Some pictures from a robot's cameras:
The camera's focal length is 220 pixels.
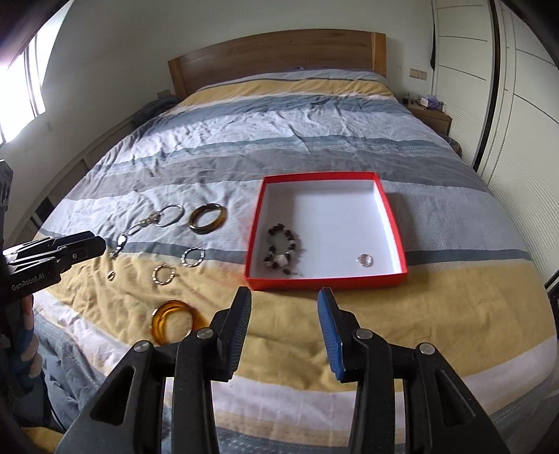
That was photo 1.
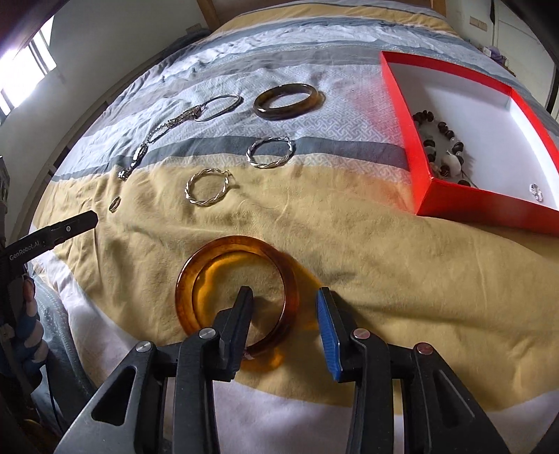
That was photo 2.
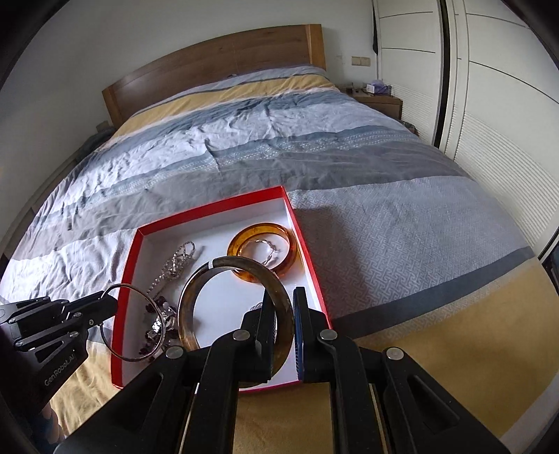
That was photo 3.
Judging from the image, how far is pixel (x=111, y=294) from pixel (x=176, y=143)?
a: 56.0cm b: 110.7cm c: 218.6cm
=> a: 56.0cm
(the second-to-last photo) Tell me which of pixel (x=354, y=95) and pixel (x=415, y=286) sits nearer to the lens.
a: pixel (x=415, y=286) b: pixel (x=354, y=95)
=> a: pixel (x=415, y=286)
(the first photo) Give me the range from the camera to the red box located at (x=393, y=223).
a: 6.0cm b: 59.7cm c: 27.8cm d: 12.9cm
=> c: 27.8cm
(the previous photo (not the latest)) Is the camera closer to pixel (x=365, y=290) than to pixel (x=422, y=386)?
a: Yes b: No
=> b: No
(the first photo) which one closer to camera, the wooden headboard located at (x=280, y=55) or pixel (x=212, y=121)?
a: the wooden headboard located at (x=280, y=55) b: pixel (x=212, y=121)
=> b: pixel (x=212, y=121)
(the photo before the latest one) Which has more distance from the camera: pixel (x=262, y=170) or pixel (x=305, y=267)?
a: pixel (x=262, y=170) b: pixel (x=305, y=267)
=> a: pixel (x=262, y=170)
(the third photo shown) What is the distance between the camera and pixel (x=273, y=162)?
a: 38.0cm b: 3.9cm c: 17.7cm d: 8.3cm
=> a: 38.0cm
